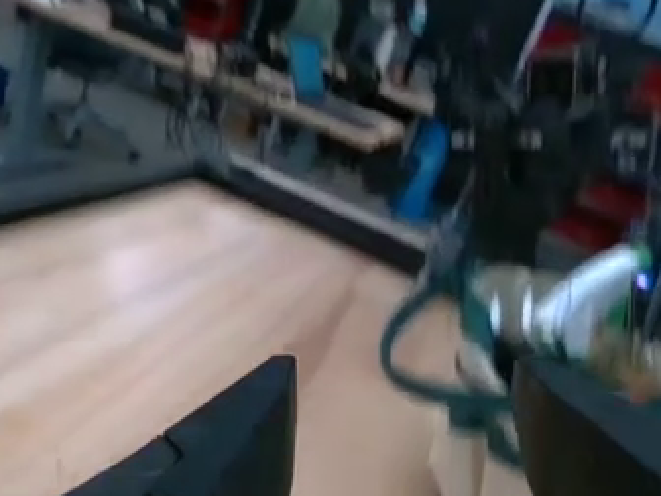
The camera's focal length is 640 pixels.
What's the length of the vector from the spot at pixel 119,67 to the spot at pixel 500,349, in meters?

3.458

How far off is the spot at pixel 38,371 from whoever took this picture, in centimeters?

36.9

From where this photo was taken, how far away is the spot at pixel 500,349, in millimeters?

310

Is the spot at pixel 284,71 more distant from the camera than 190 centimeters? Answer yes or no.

yes

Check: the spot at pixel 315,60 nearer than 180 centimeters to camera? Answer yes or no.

no

